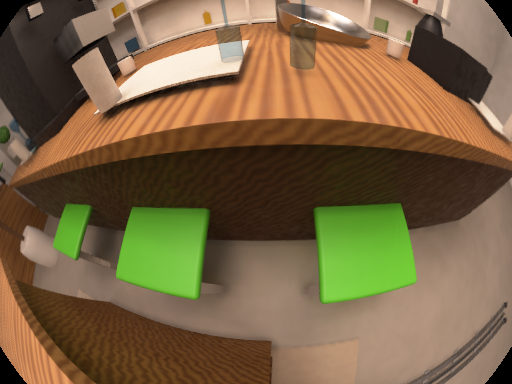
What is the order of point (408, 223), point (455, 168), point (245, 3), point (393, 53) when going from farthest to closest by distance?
point (245, 3), point (408, 223), point (393, 53), point (455, 168)

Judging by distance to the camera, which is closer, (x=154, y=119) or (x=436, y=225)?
(x=154, y=119)

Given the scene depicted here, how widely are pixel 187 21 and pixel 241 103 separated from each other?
2229mm

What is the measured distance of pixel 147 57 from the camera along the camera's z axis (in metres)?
0.980

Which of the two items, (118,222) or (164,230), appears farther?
(118,222)

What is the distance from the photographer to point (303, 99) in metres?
0.337

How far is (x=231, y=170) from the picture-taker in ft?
1.685

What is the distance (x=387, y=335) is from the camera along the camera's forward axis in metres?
0.683

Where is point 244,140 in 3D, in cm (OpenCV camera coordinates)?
(-2.4, -10.6, 35.9)

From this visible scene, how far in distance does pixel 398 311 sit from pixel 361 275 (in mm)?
793

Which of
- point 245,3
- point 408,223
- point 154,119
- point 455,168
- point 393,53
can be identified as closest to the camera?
point 154,119

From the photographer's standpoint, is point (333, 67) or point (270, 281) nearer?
point (333, 67)

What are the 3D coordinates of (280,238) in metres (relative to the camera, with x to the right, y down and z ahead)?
(0.152, 0.289, 1.087)

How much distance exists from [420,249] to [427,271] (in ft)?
0.639

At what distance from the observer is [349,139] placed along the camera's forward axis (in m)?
0.336

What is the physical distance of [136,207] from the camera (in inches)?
30.83

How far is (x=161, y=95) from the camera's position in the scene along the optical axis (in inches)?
17.17

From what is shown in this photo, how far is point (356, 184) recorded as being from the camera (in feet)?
1.798

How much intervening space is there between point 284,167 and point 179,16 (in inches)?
92.92

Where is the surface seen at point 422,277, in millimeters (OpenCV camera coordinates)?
(1245, 640, 824)

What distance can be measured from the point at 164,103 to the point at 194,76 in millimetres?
108

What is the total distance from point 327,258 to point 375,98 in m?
0.540

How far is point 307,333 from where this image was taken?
0.807 metres
